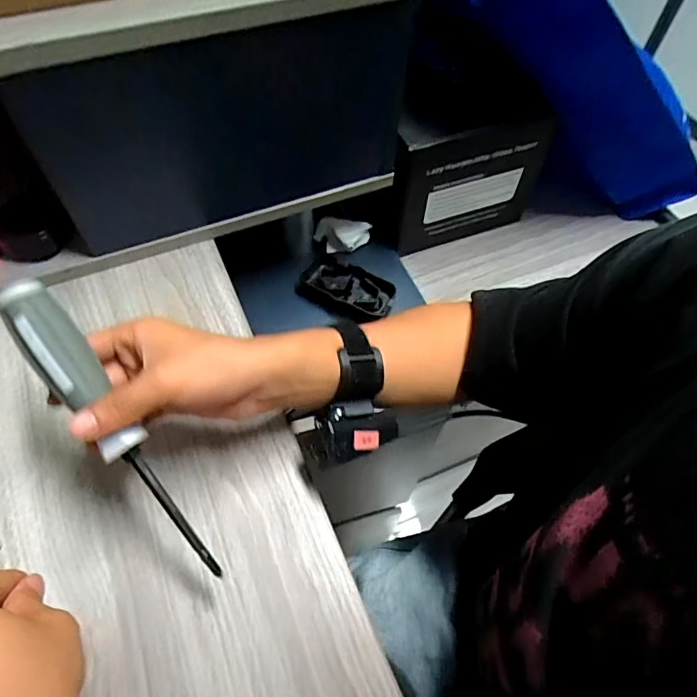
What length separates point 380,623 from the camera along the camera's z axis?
1.508ft

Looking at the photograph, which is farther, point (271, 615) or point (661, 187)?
point (661, 187)

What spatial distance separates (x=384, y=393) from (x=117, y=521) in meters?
0.21

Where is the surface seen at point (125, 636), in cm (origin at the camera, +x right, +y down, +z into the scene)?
(-14.3, 18.5, 31.7)

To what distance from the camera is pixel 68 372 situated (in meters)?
0.28

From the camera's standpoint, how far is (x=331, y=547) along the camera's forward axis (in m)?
0.35

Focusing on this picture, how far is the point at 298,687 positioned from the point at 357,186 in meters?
0.44

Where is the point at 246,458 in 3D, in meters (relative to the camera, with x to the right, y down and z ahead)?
(-0.079, 0.085, 0.379)

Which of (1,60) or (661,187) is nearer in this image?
(1,60)

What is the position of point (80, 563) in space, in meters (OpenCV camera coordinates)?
(-0.182, 0.146, 0.336)

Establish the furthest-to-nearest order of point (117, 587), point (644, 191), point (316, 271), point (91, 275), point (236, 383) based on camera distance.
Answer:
1. point (644, 191)
2. point (316, 271)
3. point (91, 275)
4. point (117, 587)
5. point (236, 383)

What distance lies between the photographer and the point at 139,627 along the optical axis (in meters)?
0.32

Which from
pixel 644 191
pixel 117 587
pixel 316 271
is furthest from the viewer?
pixel 644 191

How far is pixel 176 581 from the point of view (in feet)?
1.09

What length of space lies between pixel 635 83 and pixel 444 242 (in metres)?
0.26

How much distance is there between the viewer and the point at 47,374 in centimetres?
27.9

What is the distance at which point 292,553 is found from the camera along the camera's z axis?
0.34 metres

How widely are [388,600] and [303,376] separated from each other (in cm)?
27.9

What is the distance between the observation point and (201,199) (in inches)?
20.97

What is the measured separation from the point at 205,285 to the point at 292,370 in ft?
0.62

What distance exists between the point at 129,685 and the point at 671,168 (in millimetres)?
758

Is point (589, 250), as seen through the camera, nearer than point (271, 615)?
No

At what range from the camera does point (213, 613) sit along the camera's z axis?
0.32 m
